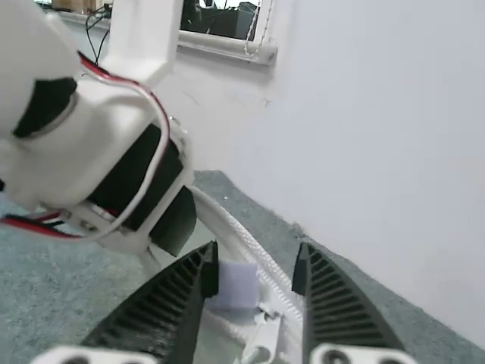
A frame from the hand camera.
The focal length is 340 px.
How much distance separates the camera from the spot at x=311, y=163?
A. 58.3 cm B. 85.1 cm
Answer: A.
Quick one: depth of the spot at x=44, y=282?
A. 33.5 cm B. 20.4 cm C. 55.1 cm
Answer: A.
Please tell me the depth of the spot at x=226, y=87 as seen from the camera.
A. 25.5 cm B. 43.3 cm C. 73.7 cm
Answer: C.
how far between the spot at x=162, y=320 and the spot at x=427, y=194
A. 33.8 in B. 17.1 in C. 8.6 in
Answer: B.
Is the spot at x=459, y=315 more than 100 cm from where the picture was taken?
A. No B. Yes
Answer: A.
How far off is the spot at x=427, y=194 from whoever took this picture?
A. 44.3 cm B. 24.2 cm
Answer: A.
